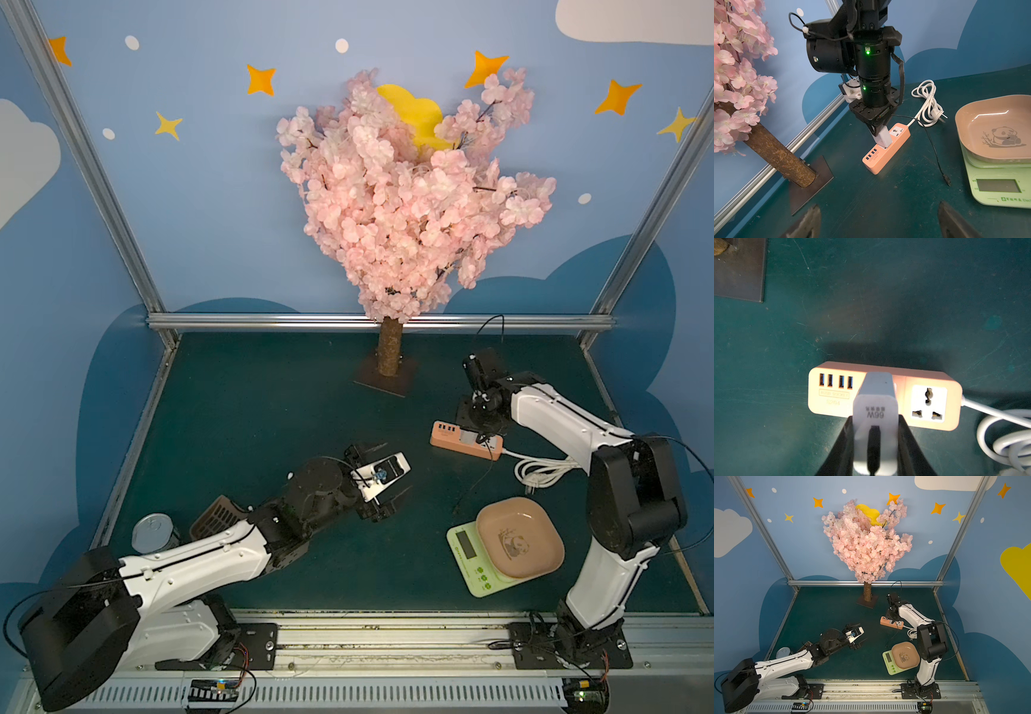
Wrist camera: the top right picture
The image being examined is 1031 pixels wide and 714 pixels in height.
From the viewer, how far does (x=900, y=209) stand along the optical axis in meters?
0.252

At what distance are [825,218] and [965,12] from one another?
667mm

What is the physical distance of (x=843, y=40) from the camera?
0.603 feet

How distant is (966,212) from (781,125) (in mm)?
579

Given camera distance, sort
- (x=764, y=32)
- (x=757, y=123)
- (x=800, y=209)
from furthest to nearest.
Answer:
(x=800, y=209) > (x=757, y=123) > (x=764, y=32)

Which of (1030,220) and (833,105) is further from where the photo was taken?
(833,105)

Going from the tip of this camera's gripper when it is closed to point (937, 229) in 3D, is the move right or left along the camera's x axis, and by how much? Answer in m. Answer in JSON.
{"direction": "right", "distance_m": 0.105}

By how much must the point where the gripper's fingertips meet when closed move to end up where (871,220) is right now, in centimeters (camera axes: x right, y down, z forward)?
(-0.5, 13.7, 16.8)

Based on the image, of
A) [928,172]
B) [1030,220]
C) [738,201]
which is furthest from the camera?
[738,201]

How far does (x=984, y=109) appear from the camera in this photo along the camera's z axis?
0.277 m

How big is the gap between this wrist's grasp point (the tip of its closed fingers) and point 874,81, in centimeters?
15.9

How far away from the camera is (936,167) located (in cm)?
28.3

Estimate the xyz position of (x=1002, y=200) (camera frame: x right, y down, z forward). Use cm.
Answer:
(20.0, 11.5, 18.6)

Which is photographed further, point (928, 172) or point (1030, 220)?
point (928, 172)

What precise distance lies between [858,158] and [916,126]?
0.195m

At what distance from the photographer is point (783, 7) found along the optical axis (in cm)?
49.8

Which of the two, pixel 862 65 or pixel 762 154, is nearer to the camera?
pixel 862 65

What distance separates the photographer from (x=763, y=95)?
0.319 metres

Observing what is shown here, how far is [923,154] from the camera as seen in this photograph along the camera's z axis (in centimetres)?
32.0

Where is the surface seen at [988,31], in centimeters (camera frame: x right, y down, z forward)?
(35.7, -24.9, 41.4)

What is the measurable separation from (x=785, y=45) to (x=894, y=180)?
556mm

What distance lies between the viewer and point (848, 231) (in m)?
0.262

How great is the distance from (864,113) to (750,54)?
0.965ft

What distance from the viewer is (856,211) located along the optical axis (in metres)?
0.286

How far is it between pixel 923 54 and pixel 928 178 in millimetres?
468

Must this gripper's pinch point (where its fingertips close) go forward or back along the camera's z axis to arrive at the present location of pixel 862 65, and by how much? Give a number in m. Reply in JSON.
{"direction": "forward", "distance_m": 0.103}

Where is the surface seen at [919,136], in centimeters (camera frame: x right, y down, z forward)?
(13.3, 4.8, 36.3)
